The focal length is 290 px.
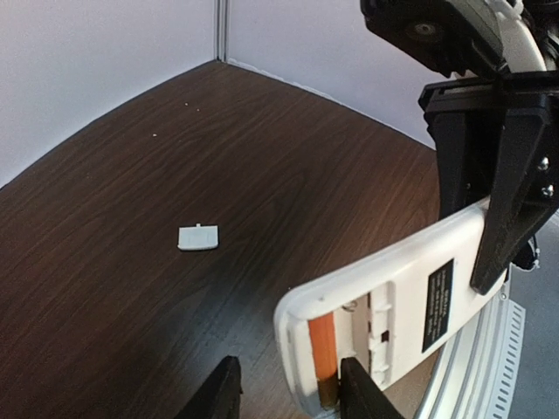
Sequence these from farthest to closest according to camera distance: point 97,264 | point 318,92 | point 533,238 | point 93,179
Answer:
1. point 318,92
2. point 533,238
3. point 93,179
4. point 97,264

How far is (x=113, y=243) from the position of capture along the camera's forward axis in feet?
1.08

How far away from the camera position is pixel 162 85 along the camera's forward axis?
591 millimetres

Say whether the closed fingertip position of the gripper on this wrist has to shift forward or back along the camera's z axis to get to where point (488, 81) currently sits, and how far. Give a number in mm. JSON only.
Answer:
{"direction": "forward", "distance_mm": 18}

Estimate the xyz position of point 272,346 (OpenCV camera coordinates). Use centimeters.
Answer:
(-1.5, 13.2, 28.2)

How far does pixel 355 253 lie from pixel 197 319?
207 mm

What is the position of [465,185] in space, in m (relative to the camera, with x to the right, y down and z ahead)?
(0.083, -0.015, 0.119)

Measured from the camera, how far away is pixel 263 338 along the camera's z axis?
28.8cm

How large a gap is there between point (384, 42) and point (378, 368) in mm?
601

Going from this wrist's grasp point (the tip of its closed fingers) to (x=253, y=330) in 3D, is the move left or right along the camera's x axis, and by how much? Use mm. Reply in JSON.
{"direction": "left", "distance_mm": 37}

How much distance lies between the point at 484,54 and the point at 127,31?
0.64 m

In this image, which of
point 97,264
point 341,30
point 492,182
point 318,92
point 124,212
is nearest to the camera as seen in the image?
point 492,182

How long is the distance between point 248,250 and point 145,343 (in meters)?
0.16

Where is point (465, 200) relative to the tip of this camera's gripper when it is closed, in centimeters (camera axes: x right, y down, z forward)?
(8.2, -6.1, 2.7)

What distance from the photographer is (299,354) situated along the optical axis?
0.07 meters

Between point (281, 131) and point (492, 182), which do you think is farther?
point (281, 131)

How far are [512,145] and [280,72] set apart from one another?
2.243ft

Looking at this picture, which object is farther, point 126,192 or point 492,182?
point 126,192

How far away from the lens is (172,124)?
1.621ft

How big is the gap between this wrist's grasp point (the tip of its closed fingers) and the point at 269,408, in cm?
19.8

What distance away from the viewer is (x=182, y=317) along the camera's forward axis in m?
0.29

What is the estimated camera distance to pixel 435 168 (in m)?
0.51

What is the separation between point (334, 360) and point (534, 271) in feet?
1.65

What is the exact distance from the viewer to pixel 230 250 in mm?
348

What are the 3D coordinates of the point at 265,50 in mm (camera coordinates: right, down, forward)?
(-57, -426, 664)

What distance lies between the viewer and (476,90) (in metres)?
0.12

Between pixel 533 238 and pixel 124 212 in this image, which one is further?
pixel 533 238
